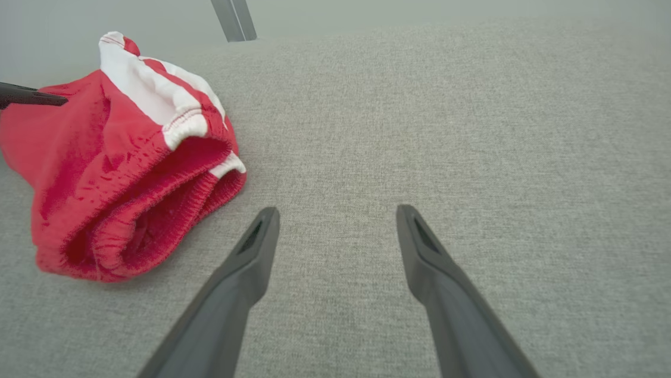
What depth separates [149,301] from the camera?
14.9cm

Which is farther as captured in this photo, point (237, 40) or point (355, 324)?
point (237, 40)

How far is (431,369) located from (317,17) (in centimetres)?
68.9

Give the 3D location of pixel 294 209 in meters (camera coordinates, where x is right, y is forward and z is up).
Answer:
(-0.025, 0.174, -0.012)

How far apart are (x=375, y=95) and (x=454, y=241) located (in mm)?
134

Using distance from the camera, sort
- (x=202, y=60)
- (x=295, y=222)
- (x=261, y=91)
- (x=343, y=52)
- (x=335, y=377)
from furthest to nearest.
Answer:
(x=202, y=60) → (x=343, y=52) → (x=261, y=91) → (x=295, y=222) → (x=335, y=377)

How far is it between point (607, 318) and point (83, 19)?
3.328 ft

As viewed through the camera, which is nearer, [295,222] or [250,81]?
[295,222]

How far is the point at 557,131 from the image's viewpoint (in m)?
0.192

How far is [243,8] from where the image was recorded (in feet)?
2.078

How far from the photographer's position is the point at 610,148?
179 millimetres

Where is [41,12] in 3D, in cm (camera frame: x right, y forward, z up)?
(-71.1, 65.1, 42.7)

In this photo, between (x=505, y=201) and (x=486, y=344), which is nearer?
(x=486, y=344)

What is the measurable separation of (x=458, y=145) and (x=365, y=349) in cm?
13.4

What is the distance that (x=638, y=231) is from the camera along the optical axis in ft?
0.479

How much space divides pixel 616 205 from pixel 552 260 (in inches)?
2.13

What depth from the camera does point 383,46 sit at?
0.288 m

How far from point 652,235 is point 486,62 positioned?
17.0 centimetres

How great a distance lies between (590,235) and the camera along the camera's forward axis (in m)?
0.147

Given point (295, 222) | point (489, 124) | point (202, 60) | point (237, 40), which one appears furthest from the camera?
point (237, 40)

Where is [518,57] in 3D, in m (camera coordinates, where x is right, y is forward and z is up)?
(0.155, 0.251, 0.111)

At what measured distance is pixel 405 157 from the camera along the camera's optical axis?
0.622ft

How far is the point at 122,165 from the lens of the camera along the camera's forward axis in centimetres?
14.1
